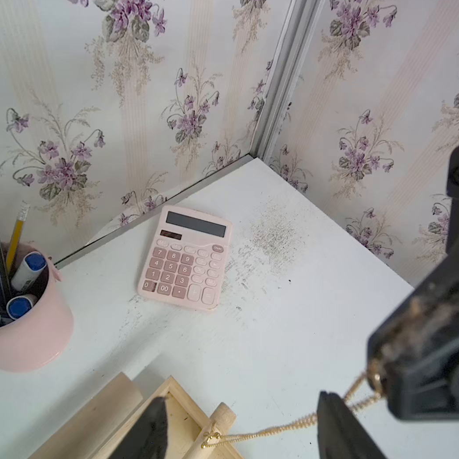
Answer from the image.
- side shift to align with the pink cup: 22.7 cm left
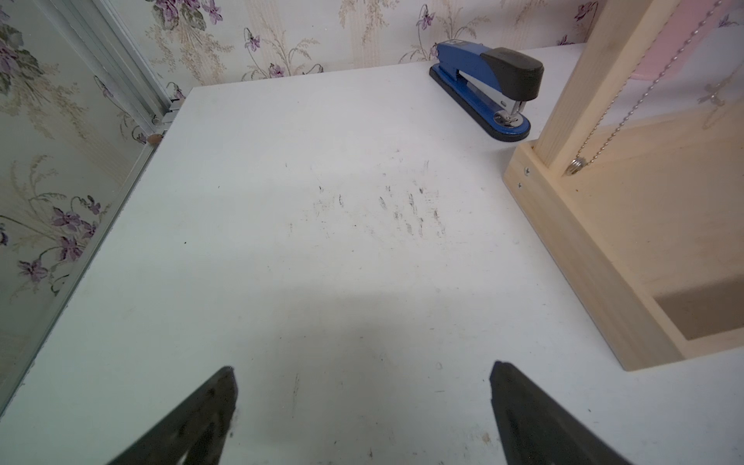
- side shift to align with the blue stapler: 11.5 cm right
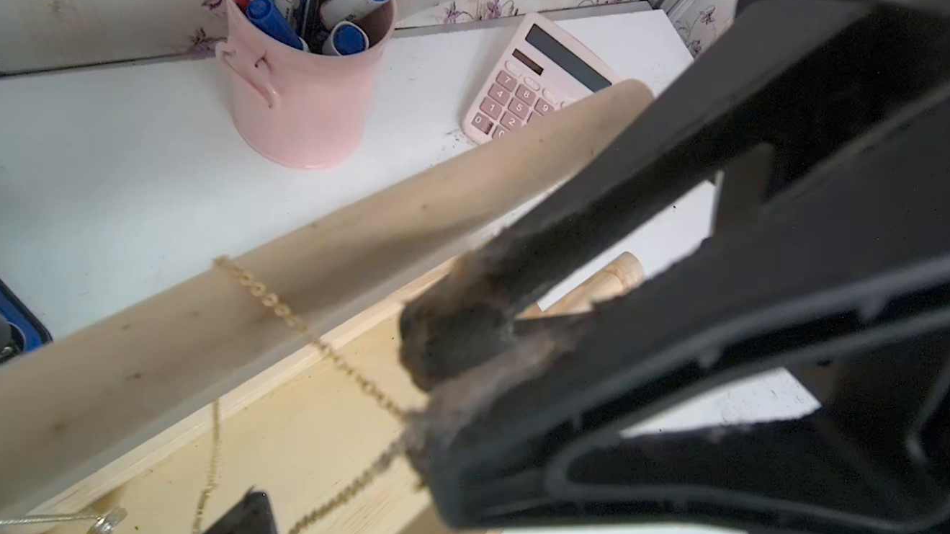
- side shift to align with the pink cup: 12.7 cm left
